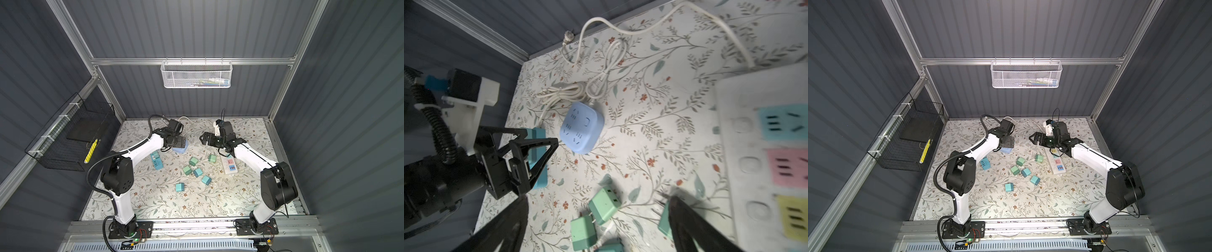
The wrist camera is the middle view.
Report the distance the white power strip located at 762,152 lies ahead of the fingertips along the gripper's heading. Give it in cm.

6 centimetres

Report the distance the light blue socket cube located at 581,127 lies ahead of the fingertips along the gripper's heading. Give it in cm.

21 centimetres

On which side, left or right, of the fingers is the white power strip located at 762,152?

right

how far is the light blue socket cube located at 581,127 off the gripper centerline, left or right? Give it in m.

0.04 metres to the left

